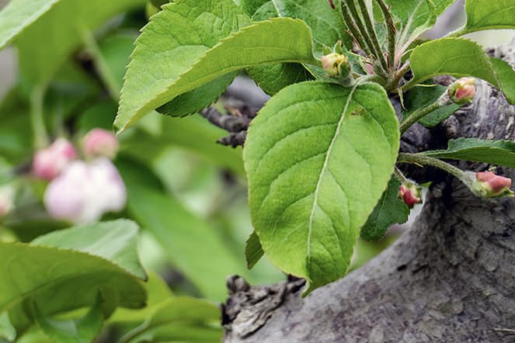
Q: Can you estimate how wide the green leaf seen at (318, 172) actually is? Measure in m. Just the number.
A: 0.035
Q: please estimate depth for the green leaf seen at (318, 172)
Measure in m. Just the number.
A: 0.404
